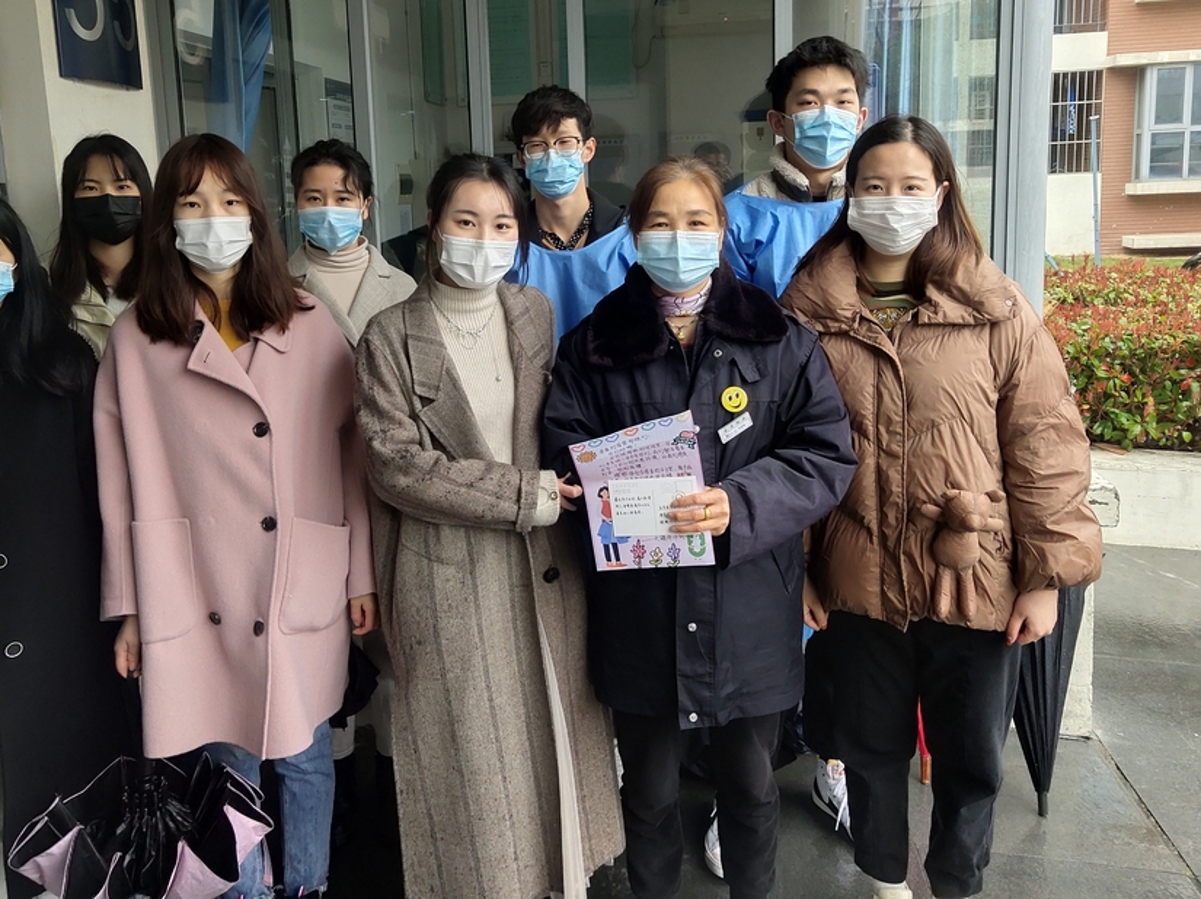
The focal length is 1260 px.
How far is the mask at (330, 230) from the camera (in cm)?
274.0
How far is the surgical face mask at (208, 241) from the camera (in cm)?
216.0
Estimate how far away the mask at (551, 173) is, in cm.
267.0
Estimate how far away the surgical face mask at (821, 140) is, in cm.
243.0
